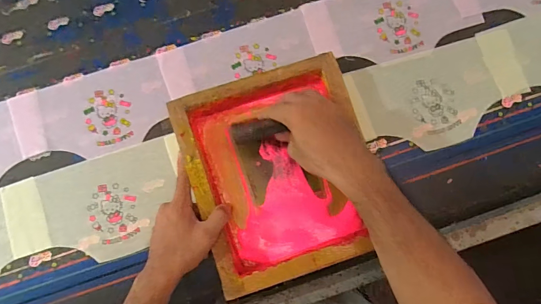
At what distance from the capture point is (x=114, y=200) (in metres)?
0.509

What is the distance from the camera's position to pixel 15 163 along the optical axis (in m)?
0.528

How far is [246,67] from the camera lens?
54.6 cm

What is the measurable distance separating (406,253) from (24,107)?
590 millimetres

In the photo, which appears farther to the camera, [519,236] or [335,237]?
[519,236]

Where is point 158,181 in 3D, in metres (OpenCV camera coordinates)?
(-0.170, 0.045, 0.512)

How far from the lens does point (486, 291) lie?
0.339 metres

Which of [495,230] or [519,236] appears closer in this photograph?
[495,230]

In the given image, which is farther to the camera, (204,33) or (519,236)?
(519,236)

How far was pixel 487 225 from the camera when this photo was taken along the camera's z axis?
0.520 m

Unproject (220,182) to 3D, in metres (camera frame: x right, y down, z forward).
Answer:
(-0.075, 0.047, 0.508)

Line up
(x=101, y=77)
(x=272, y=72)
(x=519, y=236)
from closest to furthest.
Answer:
(x=272, y=72)
(x=101, y=77)
(x=519, y=236)

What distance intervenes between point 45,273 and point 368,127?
20.92 inches

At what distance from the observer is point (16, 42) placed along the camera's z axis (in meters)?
0.564

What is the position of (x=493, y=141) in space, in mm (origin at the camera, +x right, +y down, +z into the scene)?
(354, -16, 527)

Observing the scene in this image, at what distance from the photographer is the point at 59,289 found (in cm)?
49.6

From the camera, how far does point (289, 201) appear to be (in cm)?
50.9

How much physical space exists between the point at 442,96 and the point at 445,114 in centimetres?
2.9

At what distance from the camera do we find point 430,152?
518 mm

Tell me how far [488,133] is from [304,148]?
1.125ft

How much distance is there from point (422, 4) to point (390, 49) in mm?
102

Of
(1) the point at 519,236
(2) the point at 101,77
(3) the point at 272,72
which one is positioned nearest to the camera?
(3) the point at 272,72

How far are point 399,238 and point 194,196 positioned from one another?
0.884 feet
